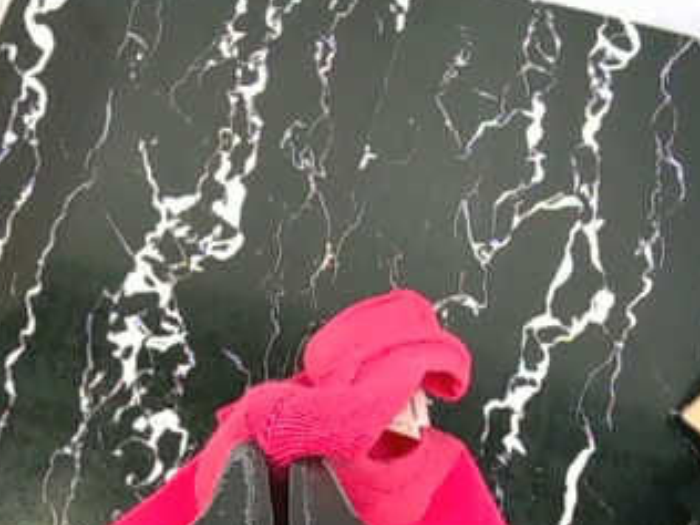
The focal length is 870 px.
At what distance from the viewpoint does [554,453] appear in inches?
18.64

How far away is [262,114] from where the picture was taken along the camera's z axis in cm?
53.0

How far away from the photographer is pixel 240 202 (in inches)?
20.13

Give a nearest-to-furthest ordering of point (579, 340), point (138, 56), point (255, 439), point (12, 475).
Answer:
point (255, 439)
point (12, 475)
point (579, 340)
point (138, 56)

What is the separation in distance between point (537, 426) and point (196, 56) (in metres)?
0.30

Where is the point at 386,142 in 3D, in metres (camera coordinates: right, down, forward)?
(0.021, -0.070, 0.528)

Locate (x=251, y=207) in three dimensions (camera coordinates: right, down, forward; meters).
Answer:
(-0.058, -0.032, 0.511)

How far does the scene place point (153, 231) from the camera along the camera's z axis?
19.81 inches

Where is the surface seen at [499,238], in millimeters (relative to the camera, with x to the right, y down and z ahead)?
(86, -13, 512)

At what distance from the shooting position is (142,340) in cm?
48.3

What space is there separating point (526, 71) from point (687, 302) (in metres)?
0.17

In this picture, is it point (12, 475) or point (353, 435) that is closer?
point (353, 435)

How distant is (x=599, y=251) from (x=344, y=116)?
0.554 ft

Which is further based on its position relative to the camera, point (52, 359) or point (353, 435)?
point (52, 359)

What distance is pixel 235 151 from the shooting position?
52.2cm

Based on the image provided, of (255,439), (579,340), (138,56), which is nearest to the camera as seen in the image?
(255,439)

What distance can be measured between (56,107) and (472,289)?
0.891ft

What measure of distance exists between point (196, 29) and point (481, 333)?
255mm

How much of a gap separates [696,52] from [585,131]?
9.0cm

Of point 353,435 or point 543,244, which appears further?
point 543,244

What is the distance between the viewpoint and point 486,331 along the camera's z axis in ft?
1.62

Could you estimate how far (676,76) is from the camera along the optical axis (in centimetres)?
55.1

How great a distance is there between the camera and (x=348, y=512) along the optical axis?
10.9 cm
